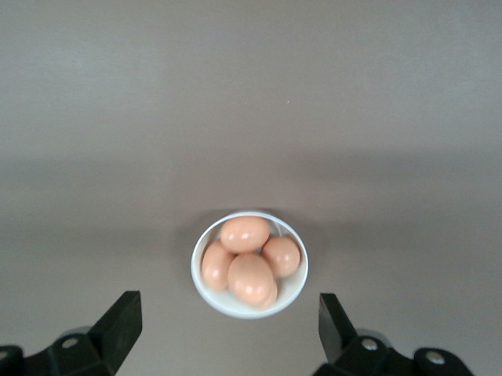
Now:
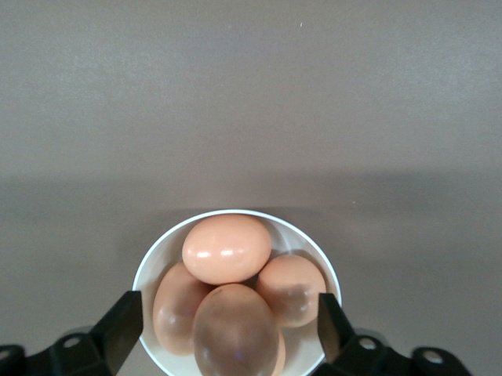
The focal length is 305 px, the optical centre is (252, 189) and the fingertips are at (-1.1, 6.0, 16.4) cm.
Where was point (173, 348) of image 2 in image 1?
[216, 287]
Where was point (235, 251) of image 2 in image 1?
[249, 236]
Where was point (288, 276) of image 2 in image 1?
[279, 249]
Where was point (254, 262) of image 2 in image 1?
[260, 241]
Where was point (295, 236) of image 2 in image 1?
[284, 228]
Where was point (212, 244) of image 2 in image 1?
[237, 232]
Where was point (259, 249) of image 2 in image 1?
[262, 233]
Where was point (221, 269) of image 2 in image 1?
[241, 245]
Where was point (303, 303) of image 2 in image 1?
[287, 264]
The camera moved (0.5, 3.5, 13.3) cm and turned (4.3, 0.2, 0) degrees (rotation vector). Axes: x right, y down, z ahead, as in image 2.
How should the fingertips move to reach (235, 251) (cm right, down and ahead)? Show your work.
Match in image 1: (249, 236)
Lens distortion: small, but the parallax is too slight for a reliable depth
Depth ≈ 16.5 cm
Right of the camera = (x - centre x) · depth / focal length = (235 - 252) · 16.5 / 305 = -0.9 cm
Down from the camera = (y - centre y) · depth / focal length = (251 - 189) · 16.5 / 305 = 3.4 cm
From the fingertips = (right, down, depth) - fingertips = (-0.9, 3.4, 16.5) - (-1.1, 6.0, 16.4) = (0.2, -2.6, 0.1) cm
Would the fingertips close on that exact spot? no
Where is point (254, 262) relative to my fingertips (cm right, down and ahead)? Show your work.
Match in image 1: (260, 241)
Lens distortion: small
Without the rotation = (260, 241) rotated by (-4.3, -0.2, 0) degrees = (259, 265)
Disparity in x = 259 - 254 = 5 px, too small to triangulate
Depth ≈ 17.0 cm
Right of the camera = (x - centre x) · depth / focal length = (254 - 252) · 17.0 / 305 = 0.1 cm
Down from the camera = (y - centre y) · depth / focal length = (262 - 189) · 17.0 / 305 = 4.1 cm
From the fingertips = (right, down, depth) - fingertips = (0.1, 4.1, 17.0) - (-1.1, 6.0, 16.4) = (1.2, -1.9, 0.6) cm
Would the fingertips close on that exact spot? maybe
